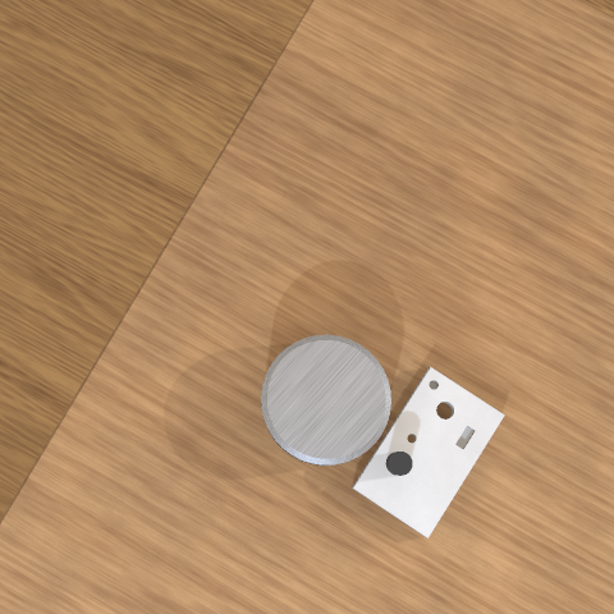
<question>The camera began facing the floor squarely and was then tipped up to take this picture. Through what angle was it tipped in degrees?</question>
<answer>9 deg</answer>
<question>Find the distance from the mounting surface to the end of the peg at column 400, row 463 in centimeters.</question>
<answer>2 centimetres</answer>
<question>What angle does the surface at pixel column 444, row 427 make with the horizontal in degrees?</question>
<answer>0 deg</answer>
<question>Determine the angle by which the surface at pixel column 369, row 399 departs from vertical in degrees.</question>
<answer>90 deg</answer>
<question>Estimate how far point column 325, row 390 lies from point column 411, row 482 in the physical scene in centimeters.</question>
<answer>9 centimetres</answer>
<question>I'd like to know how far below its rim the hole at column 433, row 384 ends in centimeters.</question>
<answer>1 centimetre</answer>
